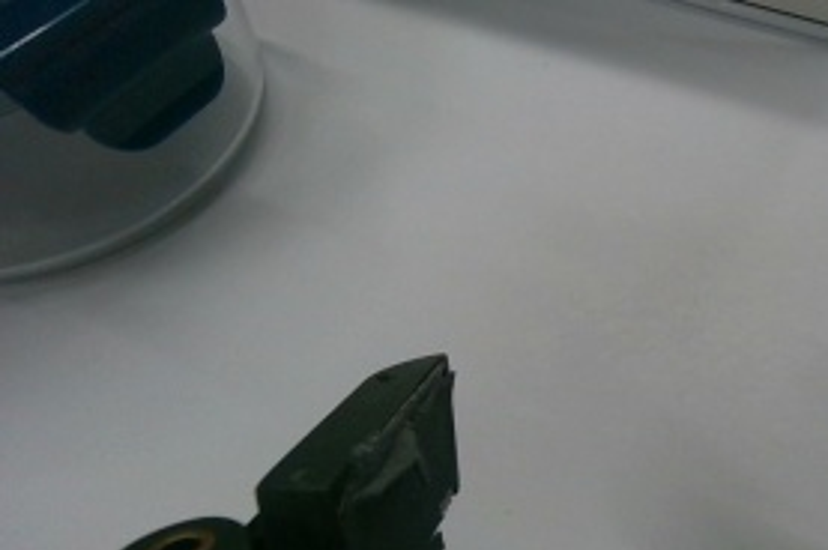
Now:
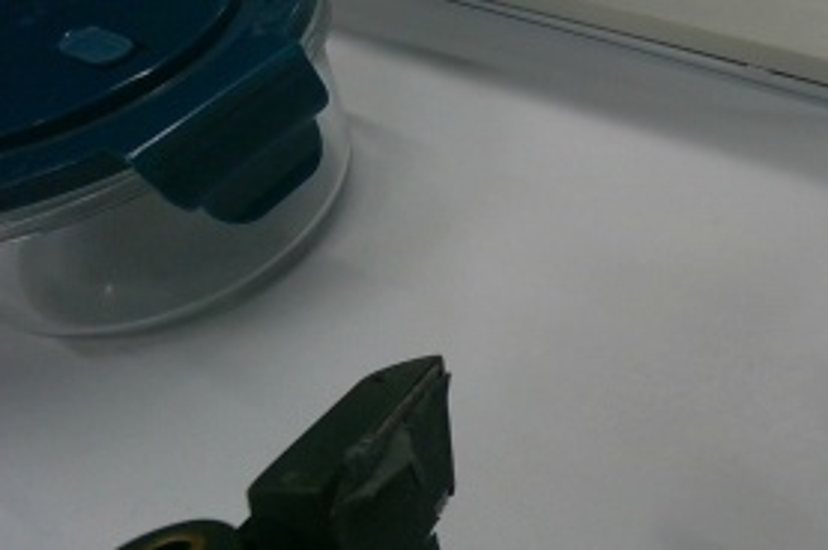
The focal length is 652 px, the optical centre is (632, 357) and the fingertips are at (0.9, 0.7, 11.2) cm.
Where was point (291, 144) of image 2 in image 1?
[185, 61]
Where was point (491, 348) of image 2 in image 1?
[430, 296]
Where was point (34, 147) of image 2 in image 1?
out of view
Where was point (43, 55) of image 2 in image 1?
out of view
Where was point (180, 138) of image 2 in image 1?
[47, 46]
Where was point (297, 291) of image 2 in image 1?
[211, 232]
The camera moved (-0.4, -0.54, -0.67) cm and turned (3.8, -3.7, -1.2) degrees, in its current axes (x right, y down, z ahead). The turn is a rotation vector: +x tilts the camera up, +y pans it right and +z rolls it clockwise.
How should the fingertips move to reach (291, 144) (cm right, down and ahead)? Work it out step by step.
Same point in image 1: (185, 61)
Lens distortion: small
With the camera's turn undone = (185, 61) rotated by (-3.8, 3.7, 1.2) degrees = (261, 114)
Parallax in x = 261 - 291 = -30 px
Pixels from centre = 261 - 632 = -371 px
Depth = (focal length * move right - pixels from centre * move ahead) / parallax = (652 * (-0.4) - (-371) * (-0.67)) / (-30) = (-260.8 - 248.57) / (-30) = -509.37 / (-30) = 17.0 cm
Right of the camera = (x - centre x) * depth / focal length = (291 - 632) * 17.0 / 652 = -8.9 cm
Down from the camera = (y - centre y) * depth / focal length = (144 - 357) * 17.0 / 652 = -5.6 cm
From the fingertips = (right, down, depth) - fingertips = (-8.9, -5.6, 17.0) - (0.9, 0.7, 11.2) = (-9.8, -6.3, 5.8) cm
Is that point where the fingertips would close? no
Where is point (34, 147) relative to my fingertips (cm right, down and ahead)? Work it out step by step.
Same point in image 1: out of view, so can't triangulate
Depth: about 14.3 cm
Right of the camera = (x - centre x) * depth / focal length = (34 - 632) * 14.3 / 652 = -13.1 cm
Down from the camera = (y - centre y) * depth / focal length = (147 - 357) * 14.3 / 652 = -4.6 cm
From the fingertips = (right, down, depth) - fingertips = (-13.1, -4.6, 14.3) - (0.9, 0.7, 11.2) = (-14.0, -5.3, 3.1) cm
Is that point where the fingertips would close? no
